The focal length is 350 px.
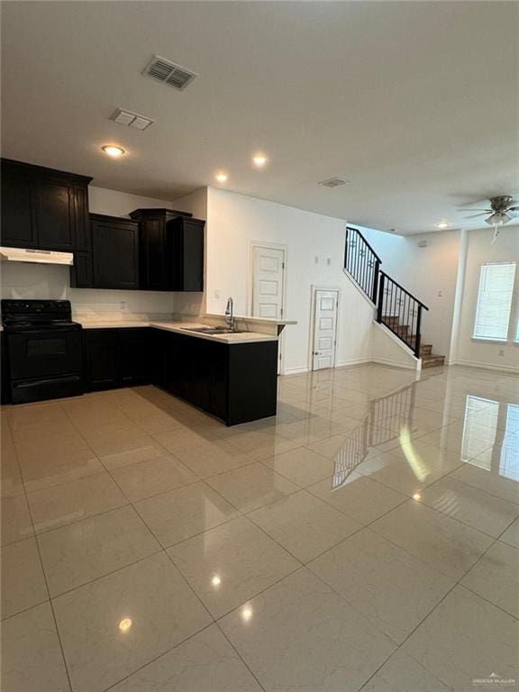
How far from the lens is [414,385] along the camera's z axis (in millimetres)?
5914

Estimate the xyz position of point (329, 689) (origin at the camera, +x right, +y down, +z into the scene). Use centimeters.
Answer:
(25, 124, 124)

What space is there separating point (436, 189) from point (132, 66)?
4.28m

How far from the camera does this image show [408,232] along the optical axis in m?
8.03

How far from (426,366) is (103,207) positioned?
6937 mm

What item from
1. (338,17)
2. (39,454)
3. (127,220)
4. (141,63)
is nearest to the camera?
(338,17)

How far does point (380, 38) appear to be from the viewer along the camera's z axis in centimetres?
214

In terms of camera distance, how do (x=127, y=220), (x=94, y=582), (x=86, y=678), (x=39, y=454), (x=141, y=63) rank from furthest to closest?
(x=127, y=220)
(x=39, y=454)
(x=141, y=63)
(x=94, y=582)
(x=86, y=678)

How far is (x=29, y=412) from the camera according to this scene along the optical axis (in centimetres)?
403

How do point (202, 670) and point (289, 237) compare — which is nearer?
point (202, 670)

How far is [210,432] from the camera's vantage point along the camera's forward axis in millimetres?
3559

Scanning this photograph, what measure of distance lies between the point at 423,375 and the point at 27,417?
254 inches

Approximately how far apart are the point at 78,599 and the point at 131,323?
162 inches

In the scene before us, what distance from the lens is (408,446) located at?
3361 mm

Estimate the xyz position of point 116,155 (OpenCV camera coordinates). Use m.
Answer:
(-1.66, -2.21, 4.00)

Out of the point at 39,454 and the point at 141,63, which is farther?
the point at 39,454

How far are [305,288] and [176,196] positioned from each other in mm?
2784

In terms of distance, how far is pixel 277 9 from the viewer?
194cm

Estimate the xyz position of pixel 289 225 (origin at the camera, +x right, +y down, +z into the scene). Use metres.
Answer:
(0.54, -2.15, 6.16)

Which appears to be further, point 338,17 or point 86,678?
point 338,17

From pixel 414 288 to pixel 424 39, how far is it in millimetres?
6948

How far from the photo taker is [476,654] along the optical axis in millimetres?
1387

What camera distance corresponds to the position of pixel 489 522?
224 cm
